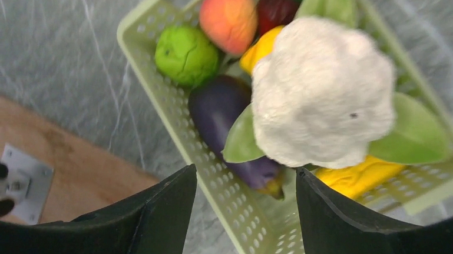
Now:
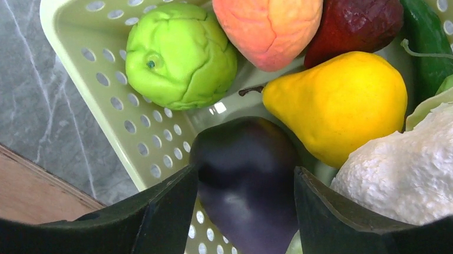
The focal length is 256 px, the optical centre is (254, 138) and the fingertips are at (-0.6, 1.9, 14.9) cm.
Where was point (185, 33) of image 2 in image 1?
[183, 34]
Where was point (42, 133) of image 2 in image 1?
[113, 129]
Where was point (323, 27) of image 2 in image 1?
[260, 24]
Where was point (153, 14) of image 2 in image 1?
[168, 28]
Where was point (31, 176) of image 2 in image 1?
[105, 158]
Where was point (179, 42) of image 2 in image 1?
[180, 38]
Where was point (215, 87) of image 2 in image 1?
[203, 63]
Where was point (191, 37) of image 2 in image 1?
[186, 35]
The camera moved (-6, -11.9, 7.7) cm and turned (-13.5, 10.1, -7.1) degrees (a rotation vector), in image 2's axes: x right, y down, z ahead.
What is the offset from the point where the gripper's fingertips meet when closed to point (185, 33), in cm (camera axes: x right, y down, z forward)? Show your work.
Same point in image 1: (183, 34)
Lens distortion: small
With the camera's turn undone = (183, 34) rotated by (13.5, -10.1, 7.1) degrees = (137, -70)
Shift in y = -70 - 33 = -103 px
Pixels from centre = -70 - 138 = -208 px
Depth = (focal length * move down - pixels from centre * move ahead) / shift = (256 * (-11.9) - (-208) * 7.7) / (-103) = (-3046.4 - (-1601.6)) / (-103) = -1444.8 / (-103) = 14.0 cm
Right of the camera = (x - centre x) * depth / focal length = (185 - 254) * 14.0 / 256 = -3.8 cm
Down from the camera = (y - centre y) * depth / focal length = (33 - 138) * 14.0 / 256 = -5.7 cm
Offset = (right, down, depth) - fingertips = (-3.8, -5.7, 14.0) - (-0.6, 1.9, 14.9) = (-3.2, -7.6, -0.9) cm
If I closed now, would that point be between the fingertips? no
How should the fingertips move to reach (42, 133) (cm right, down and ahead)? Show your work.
Same point in image 1: (113, 129)
Lens distortion: small
With the camera's turn undone = (113, 129) rotated by (13.5, -10.1, 7.1) degrees = (45, 37)
Shift in y = 37 - 133 = -96 px
Pixels from centre = 37 - 138 = -101 px
Depth = (focal length * move down - pixels from centre * move ahead) / shift = (256 * (-11.9) - (-101) * 7.7) / (-96) = (-3046.4 - (-777.7)) / (-96) = -2268.7 / (-96) = 23.6 cm
Right of the camera ≈ -19.8 cm
Down from the camera ≈ -0.5 cm
Offset = (right, down, depth) - fingertips = (-19.8, -0.5, 23.6) - (-0.6, 1.9, 14.9) = (-19.2, -2.4, 8.7) cm
If I closed now, would that point be between the fingertips? no
